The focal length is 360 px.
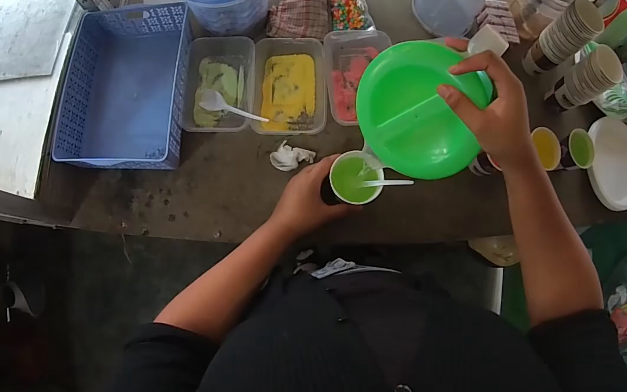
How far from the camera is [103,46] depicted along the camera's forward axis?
56.9cm

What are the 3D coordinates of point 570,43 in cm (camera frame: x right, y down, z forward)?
(48.8, -26.1, 50.7)

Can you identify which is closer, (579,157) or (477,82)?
(477,82)

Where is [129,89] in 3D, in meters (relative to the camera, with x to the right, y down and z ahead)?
(-0.344, -0.192, 0.593)

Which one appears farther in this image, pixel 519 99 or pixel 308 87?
pixel 308 87

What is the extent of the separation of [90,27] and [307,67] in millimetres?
424

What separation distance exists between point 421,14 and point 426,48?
1.152ft

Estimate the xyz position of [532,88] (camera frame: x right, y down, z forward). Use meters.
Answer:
(0.503, -0.224, 0.689)

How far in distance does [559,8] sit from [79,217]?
1.049 m

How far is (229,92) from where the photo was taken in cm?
59.9

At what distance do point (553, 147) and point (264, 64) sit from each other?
1.791 feet

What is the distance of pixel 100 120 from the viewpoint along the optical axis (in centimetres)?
56.7

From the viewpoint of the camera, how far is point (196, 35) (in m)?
0.606

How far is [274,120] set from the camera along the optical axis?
1.965ft

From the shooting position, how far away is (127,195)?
56.1cm

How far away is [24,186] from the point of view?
44.1 cm

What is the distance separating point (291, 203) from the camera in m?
0.515

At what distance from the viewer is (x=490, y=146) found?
1.083 ft

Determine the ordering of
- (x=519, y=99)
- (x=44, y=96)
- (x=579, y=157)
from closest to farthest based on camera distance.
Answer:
(x=519, y=99)
(x=44, y=96)
(x=579, y=157)

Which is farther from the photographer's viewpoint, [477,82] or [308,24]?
[308,24]

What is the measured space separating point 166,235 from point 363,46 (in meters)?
0.479

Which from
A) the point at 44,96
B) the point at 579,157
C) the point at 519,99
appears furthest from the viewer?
the point at 579,157

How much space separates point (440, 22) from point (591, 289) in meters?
0.554
